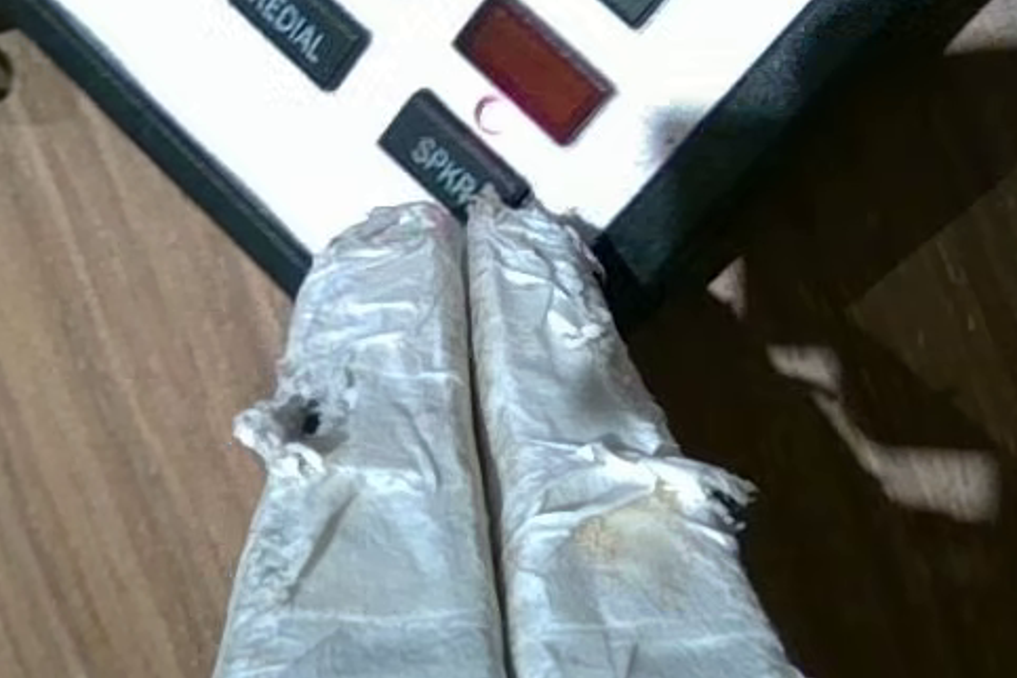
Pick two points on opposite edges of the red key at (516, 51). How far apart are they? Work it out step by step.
True span ≈ 1.5 cm
Endpoints: (475, 13), (591, 121)
Span in pixels = √((591 − 475)² + (121 − 13)²) = 158 px
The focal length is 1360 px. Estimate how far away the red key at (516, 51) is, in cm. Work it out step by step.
Distance = focal length × true span ÷ span in pixels = 1360 × 1.5 ÷ 158 = 12.9 cm
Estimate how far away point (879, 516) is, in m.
0.16
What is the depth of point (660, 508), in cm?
9.0
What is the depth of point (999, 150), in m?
0.15
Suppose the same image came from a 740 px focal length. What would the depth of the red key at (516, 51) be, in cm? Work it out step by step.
Distance = focal length × true span ÷ span in pixels = 740 × 1.5 ÷ 158 = 7.0 cm
